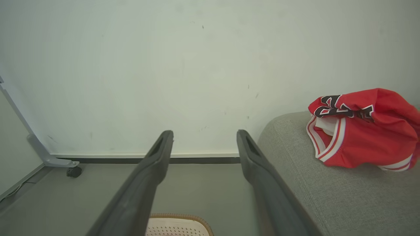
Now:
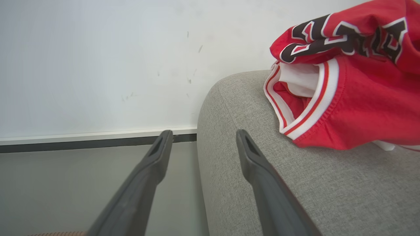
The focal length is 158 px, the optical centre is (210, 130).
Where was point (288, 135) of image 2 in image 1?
[320, 159]
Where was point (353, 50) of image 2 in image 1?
[352, 115]
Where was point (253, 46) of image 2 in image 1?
[298, 90]
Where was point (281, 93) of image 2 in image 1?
[319, 132]
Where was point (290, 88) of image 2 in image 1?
[323, 130]
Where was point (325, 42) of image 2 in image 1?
[337, 111]
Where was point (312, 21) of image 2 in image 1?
[331, 97]
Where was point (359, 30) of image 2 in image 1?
[351, 109]
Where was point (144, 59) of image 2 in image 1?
[218, 104]
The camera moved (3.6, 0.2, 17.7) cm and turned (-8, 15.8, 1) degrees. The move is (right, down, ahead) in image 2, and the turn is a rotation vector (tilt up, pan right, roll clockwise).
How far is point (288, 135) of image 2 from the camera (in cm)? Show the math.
In image 1: (320, 159)
Lens distortion: small
Corrected for the turn = (320, 159) rotated by (8, -15.8, -1) degrees = (264, 133)
Parallax in x = 264 - 288 = -24 px
Pixels from centre = 264 - 210 = 54 px
Depth = (focal length * move right - pixels from centre * move ahead) / parallax = (158 * 3.6 - 54 * 17.7) / (-24) = (568.8 - 955.8) / (-24) = -387 / (-24) = 16.1 cm
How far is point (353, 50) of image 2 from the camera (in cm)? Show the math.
In image 1: (352, 115)
Lens distortion: too large to triangulate
Estimated depth ≈ 13.1 cm
